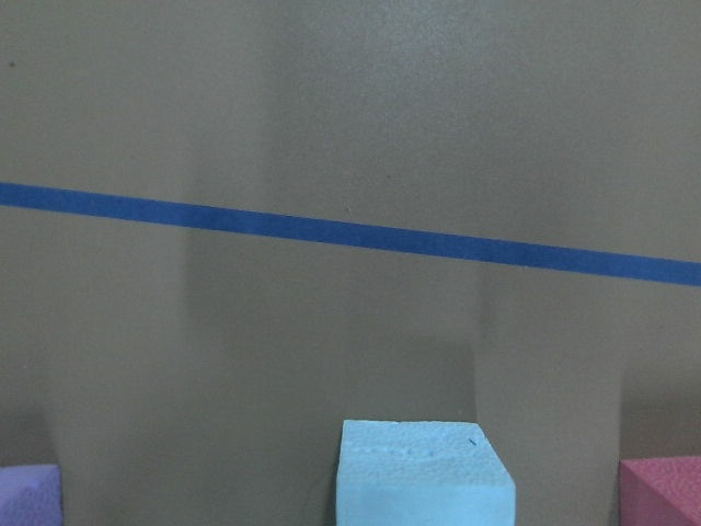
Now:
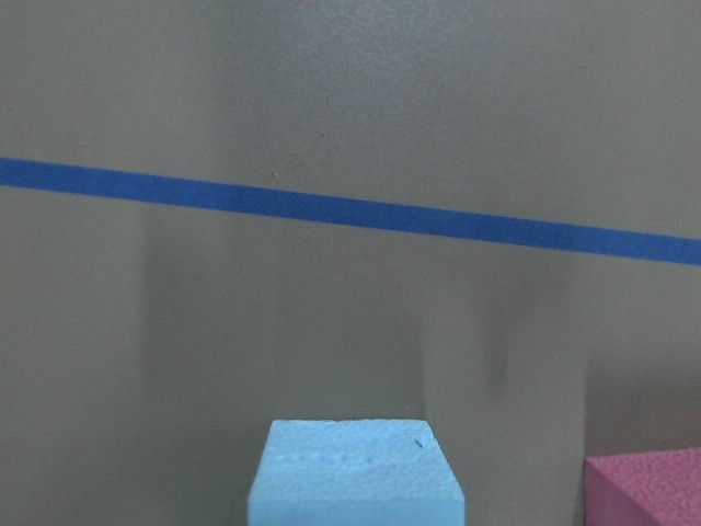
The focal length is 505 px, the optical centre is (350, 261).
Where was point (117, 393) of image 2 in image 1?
[214, 394]
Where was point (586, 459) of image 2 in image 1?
[621, 461]
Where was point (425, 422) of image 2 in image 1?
[476, 424]
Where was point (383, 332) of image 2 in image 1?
[440, 345]
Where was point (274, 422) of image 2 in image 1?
[345, 421]
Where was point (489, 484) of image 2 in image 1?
[533, 481]
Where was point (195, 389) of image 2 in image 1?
[278, 392]
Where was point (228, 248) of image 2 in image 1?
[308, 272]
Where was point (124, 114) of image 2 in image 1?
[223, 159]
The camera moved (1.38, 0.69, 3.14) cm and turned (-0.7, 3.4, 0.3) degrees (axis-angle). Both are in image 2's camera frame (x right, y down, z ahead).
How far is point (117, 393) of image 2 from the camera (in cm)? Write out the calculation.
In image 1: (214, 394)
Lens distortion: small
Without the rotation = (214, 394) rotated by (0.7, -3.4, -0.3) degrees = (182, 391)
Shift in x = 182 - 117 = 65 px
Pixels from centre = 182 - 350 = -168 px
Depth = (focal length × move right - pixels from centre × move ahead) / shift = (505 × 1.38 - (-168) × 3.14) / 65 = (696.9 - (-527.52)) / 65 = 1224.42 / 65 = 18.8 cm
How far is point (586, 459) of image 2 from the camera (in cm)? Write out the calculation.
In image 1: (621, 461)
Lens distortion: small
Without the rotation = (621, 461) rotated by (0.7, -3.4, -0.3) degrees = (583, 447)
Shift in y = 447 - 459 = -12 px
Pixels from centre = 447 - 261 = 186 px
Depth = (focal length × move down - pixels from centre × move ahead) / shift = (505 × 0.69 - 186 × 3.14) / (-12) = (348.45 - 584.04) / (-12) = -235.59 / (-12) = 19.6 cm
